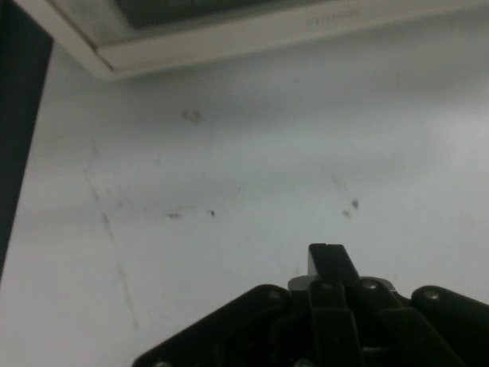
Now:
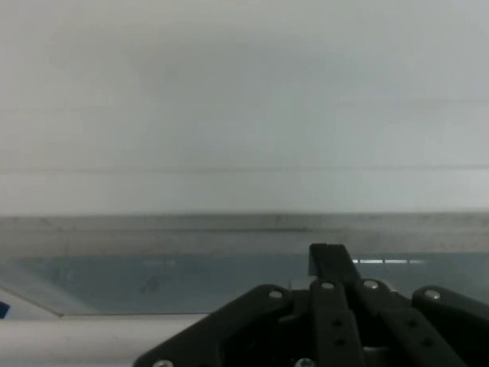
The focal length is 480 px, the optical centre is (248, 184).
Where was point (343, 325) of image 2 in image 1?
on the gripper
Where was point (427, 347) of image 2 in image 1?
on the gripper
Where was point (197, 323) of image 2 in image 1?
on the gripper
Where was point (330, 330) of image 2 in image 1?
on the gripper
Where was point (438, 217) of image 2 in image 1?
out of view
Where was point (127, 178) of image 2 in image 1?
out of view
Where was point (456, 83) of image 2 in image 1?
out of view
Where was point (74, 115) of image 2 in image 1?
out of view
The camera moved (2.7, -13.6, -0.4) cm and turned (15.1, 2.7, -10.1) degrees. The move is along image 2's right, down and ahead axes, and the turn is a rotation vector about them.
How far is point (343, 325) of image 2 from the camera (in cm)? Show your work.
In image 1: it moves with the camera, so can't triangulate
Depth ≈ 11.4 cm
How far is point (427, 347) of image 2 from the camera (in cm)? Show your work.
In image 1: it moves with the camera, so can't triangulate
Depth ≈ 10.4 cm
